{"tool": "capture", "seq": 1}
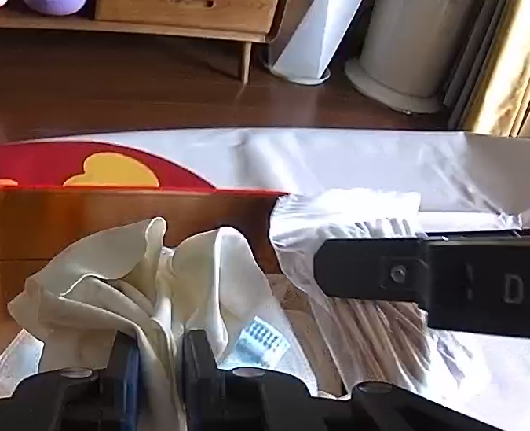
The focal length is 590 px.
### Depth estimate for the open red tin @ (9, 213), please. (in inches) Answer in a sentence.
The picture puts the open red tin @ (9, 213) at a depth of 10.8 inches.

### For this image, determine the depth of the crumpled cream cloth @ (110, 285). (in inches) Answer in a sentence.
The depth at the crumpled cream cloth @ (110, 285) is 5.7 inches.

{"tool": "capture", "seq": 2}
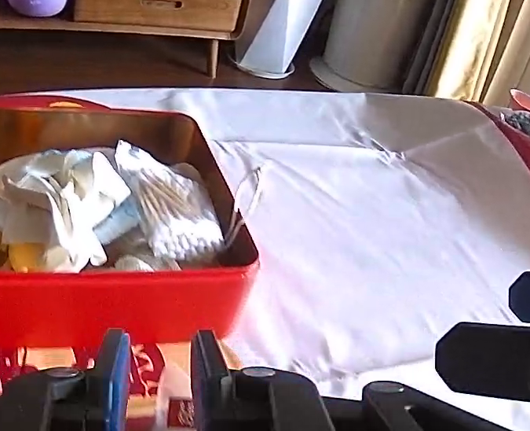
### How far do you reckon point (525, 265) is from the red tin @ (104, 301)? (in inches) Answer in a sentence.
The vector from point (525, 265) to the red tin @ (104, 301) has a length of 16.3 inches.

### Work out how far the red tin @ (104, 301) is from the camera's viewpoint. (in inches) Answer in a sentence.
The depth at the red tin @ (104, 301) is 12.2 inches.

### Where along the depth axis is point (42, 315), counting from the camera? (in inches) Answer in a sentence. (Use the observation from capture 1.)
The camera sees point (42, 315) at a depth of 5.7 inches.

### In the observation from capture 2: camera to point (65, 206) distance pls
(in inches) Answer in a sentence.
The range from the camera to point (65, 206) is 12.4 inches.

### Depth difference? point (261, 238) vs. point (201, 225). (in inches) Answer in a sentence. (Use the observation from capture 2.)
Point (261, 238) is more remote from the camera than point (201, 225) by 4.2 inches.

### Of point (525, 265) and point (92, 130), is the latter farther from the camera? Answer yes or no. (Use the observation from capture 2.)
No.

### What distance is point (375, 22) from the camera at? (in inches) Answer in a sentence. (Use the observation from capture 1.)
The camera sees point (375, 22) at a depth of 71.1 inches.

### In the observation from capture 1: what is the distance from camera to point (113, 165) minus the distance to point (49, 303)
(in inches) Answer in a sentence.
Relative to the camera, point (113, 165) is deeper than point (49, 303) by 10.4 inches.

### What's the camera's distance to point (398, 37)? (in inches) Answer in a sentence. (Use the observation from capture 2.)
Point (398, 37) is at a depth of 73.5 inches.

